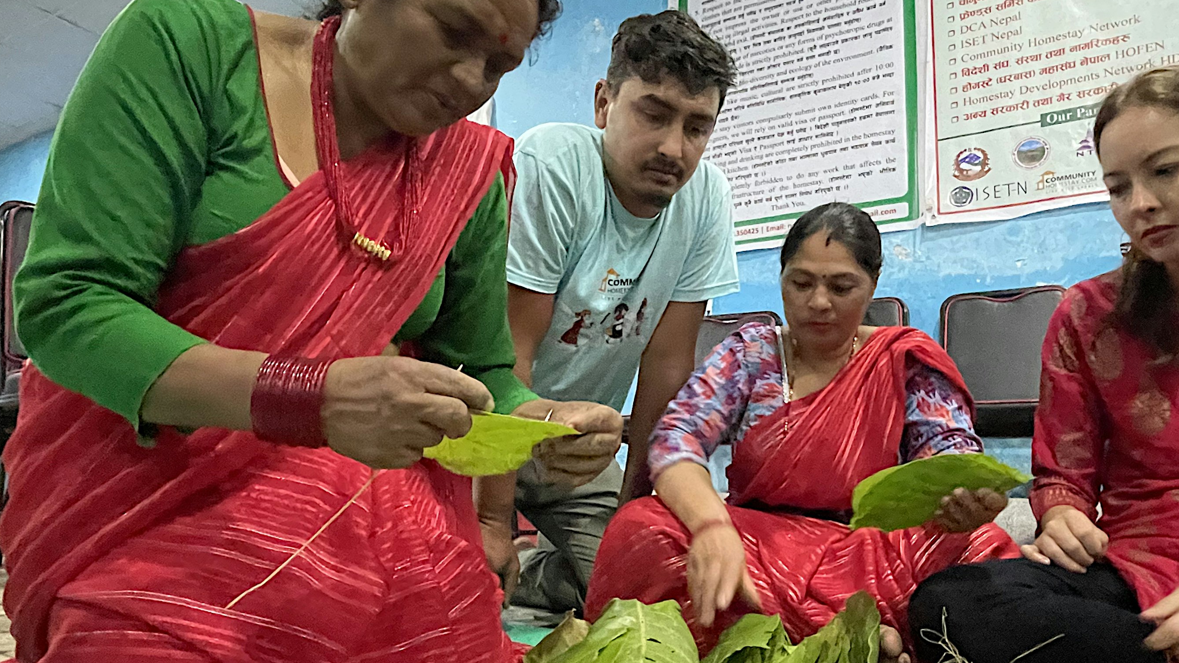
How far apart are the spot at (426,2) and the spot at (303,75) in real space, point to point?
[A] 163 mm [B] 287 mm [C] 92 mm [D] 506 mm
A
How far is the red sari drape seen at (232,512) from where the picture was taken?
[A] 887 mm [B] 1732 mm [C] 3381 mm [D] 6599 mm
A
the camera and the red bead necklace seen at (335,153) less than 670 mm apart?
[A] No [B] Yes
A
